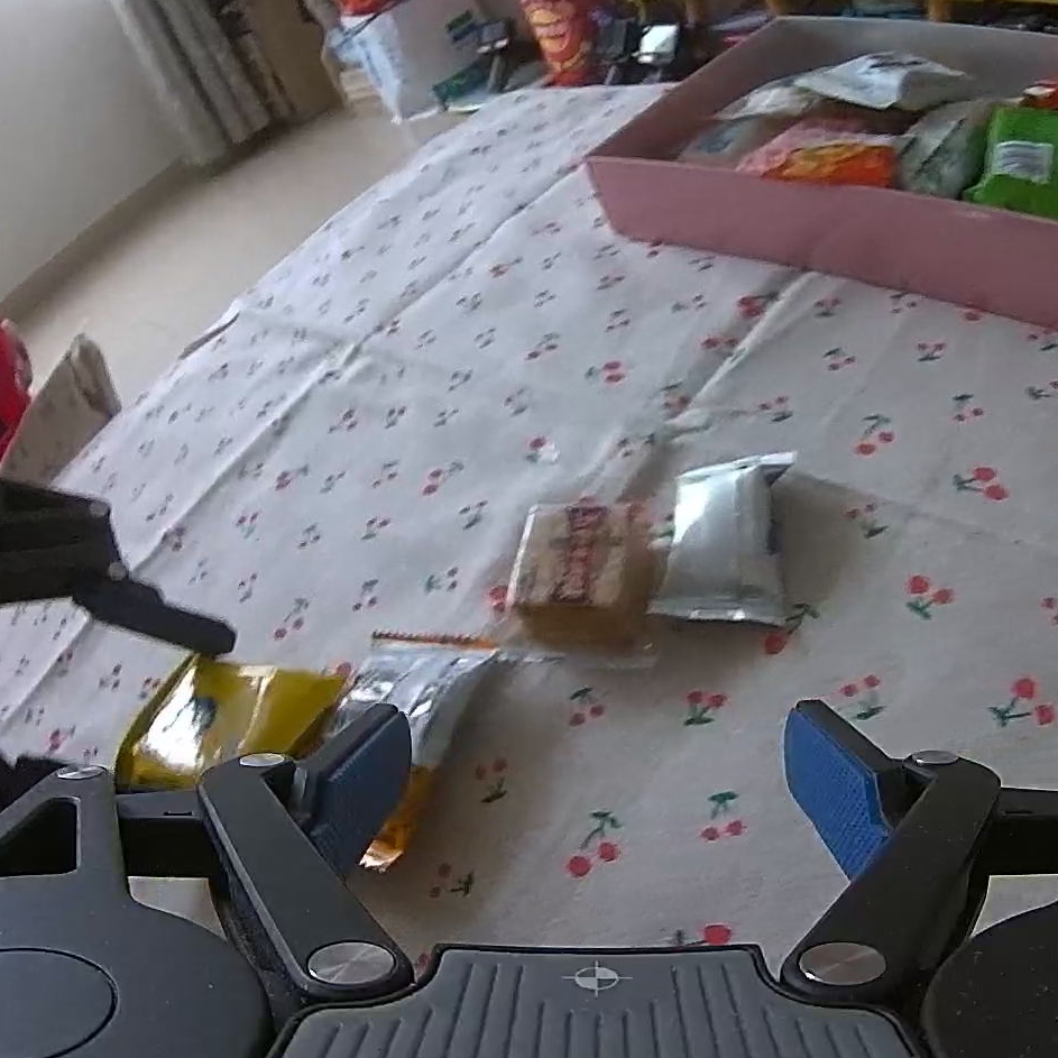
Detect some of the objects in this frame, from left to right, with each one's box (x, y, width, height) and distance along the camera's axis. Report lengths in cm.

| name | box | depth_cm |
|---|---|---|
| orange and silver packet | [325, 633, 173, 237] | 23.5 |
| silver snack packet | [650, 452, 144, 174] | 23.6 |
| silver snack packet | [714, 77, 113, 45] | 37.0 |
| red snack packet | [736, 123, 164, 64] | 30.8 |
| silver snack packet | [791, 53, 184, 58] | 34.4 |

